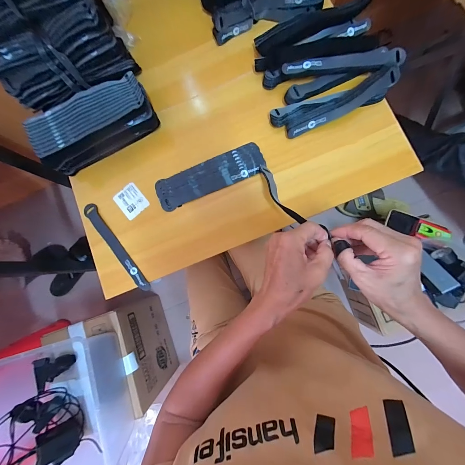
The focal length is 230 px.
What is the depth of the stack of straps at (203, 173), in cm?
41.8
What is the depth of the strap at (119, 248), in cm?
41.9
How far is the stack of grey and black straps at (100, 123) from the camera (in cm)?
40.9
